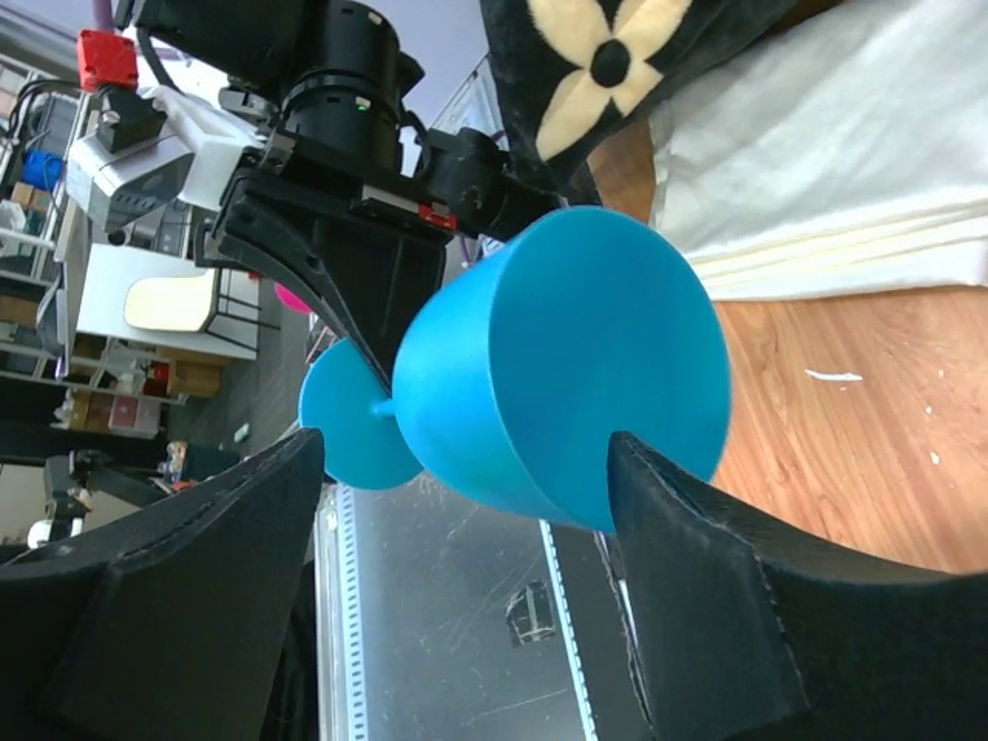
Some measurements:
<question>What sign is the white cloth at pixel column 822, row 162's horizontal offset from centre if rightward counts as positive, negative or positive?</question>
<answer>Positive.</answer>
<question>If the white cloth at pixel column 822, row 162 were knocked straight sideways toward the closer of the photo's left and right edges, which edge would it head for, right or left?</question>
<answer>Right.</answer>
